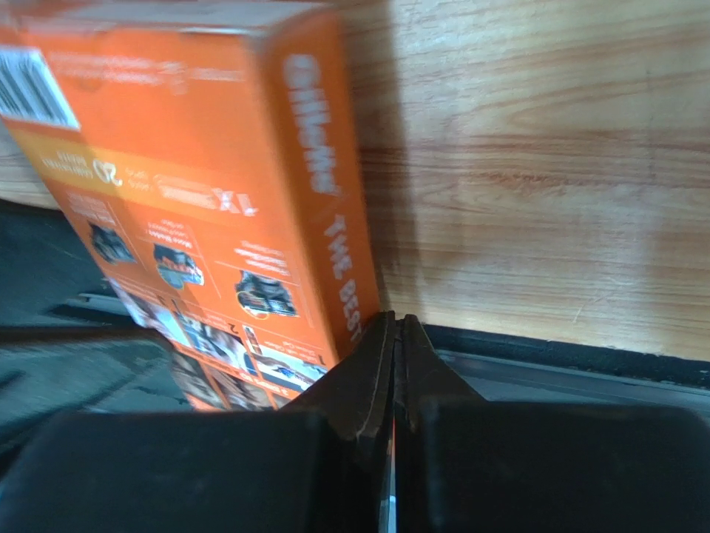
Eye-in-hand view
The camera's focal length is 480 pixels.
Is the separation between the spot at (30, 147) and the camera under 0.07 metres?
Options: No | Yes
No
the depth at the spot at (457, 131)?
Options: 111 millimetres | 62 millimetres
111 millimetres
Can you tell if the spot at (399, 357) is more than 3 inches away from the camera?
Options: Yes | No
Yes
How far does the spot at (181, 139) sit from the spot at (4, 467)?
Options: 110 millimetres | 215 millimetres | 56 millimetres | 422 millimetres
110 millimetres
